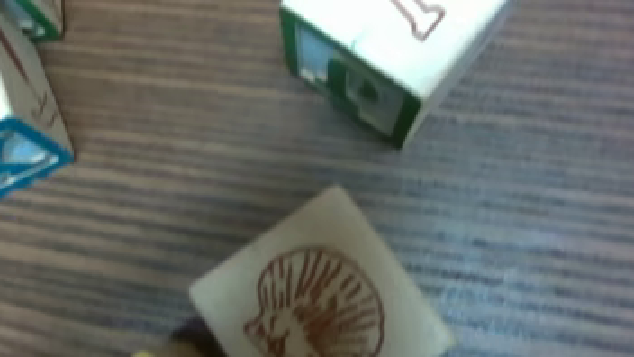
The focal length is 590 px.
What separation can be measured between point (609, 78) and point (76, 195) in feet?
0.37

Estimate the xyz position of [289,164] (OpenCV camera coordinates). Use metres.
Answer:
(-0.006, -0.003, 0.125)

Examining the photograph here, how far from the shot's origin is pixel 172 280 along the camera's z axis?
4.69 inches

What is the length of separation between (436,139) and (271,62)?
39mm

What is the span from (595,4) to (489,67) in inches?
0.96

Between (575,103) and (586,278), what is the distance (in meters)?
0.04

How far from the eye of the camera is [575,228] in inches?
4.79

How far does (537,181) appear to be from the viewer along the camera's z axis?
4.87 inches

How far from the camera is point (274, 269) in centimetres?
9.0

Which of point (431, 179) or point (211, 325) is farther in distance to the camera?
point (431, 179)

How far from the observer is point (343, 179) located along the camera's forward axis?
0.12 meters

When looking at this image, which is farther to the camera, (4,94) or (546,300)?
(546,300)

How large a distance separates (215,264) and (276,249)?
0.03 metres

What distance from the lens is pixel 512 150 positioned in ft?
0.41

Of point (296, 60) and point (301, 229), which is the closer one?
point (301, 229)

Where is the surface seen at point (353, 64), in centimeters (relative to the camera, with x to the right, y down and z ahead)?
(0.6, -1.9, 10.2)

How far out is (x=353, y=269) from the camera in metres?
0.09

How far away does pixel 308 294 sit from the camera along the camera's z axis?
8.9cm

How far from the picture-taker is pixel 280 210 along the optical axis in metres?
0.12

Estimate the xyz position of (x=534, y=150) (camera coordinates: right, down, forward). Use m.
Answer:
(0.042, -0.005, 0.125)

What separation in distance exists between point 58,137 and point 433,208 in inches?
3.08
